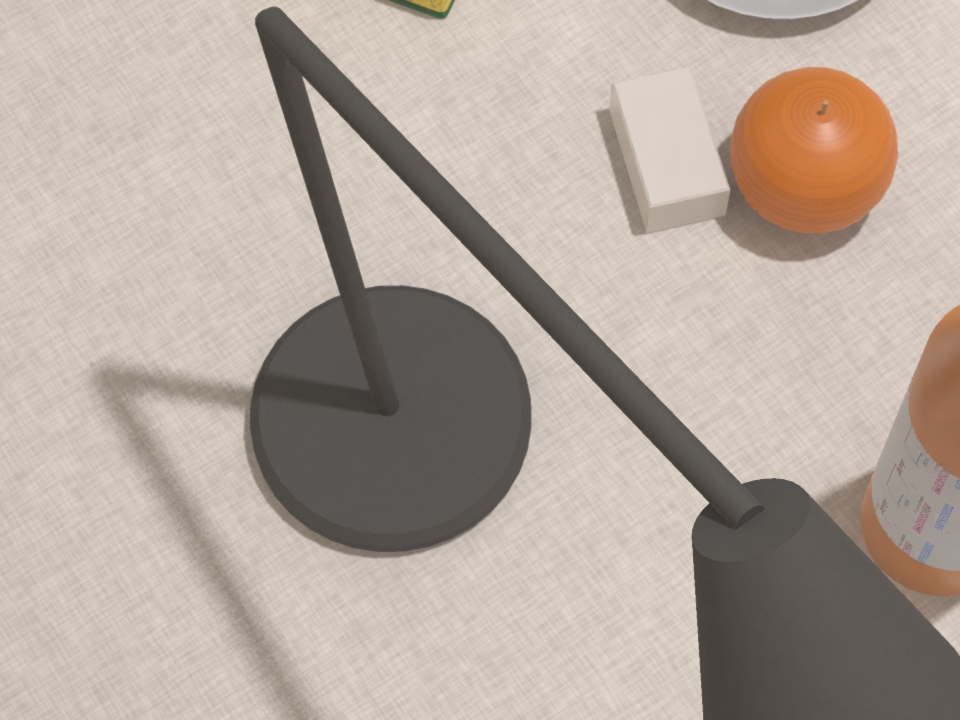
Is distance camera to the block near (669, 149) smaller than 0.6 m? no
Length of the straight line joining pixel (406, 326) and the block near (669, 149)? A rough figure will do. They're about 0.16 m apart.
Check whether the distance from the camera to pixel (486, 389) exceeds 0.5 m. yes
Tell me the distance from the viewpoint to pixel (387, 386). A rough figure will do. Roughly 1.14 m.
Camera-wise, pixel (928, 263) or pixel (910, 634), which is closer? The closer one is pixel (910, 634).
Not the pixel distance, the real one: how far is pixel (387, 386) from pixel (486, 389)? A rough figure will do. Close to 0.05 m.
